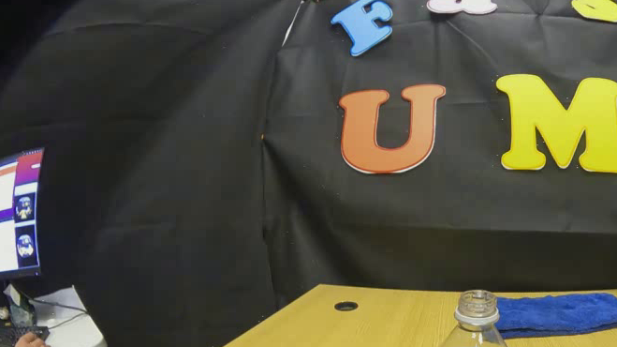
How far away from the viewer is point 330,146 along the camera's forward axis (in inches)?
32.25

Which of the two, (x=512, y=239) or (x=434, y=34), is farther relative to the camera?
(x=434, y=34)

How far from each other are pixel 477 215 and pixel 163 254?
0.760 meters

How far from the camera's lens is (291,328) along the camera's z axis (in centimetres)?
47.6

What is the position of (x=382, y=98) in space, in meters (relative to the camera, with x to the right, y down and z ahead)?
(0.185, -0.236, 0.788)

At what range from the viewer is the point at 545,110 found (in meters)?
0.530

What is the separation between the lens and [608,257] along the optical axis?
388mm

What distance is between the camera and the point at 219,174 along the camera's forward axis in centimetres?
80.6

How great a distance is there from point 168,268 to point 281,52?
2.820 feet

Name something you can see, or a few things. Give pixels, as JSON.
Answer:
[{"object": "lit screen", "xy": [6, 212]}]

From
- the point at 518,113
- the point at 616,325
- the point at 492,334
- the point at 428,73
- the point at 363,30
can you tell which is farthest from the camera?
the point at 363,30

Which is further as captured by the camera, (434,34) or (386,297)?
(434,34)

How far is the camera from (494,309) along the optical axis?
0.418ft

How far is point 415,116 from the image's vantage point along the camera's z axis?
72.1 centimetres

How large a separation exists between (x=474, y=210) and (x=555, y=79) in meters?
0.446

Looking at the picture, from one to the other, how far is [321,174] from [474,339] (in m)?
0.692

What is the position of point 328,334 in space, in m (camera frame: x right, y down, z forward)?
(0.017, 0.301, 0.439)

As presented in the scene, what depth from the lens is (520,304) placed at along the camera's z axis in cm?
39.7
